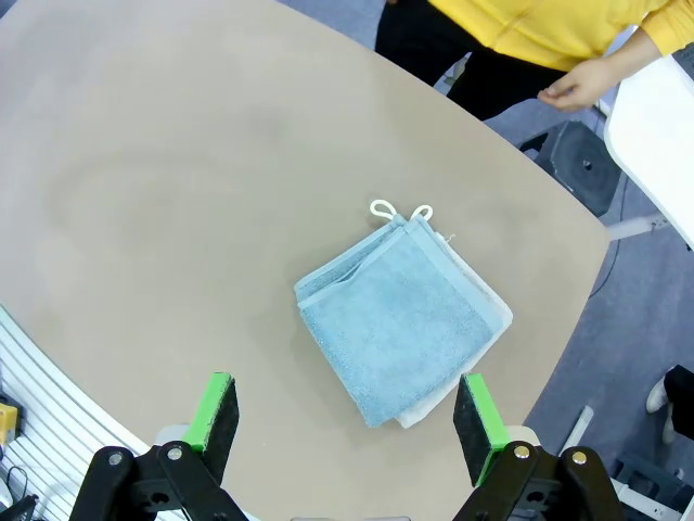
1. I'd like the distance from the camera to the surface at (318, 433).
43.6 cm
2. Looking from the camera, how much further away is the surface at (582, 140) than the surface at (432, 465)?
59.2 cm
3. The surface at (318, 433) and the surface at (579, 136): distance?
114.7 cm
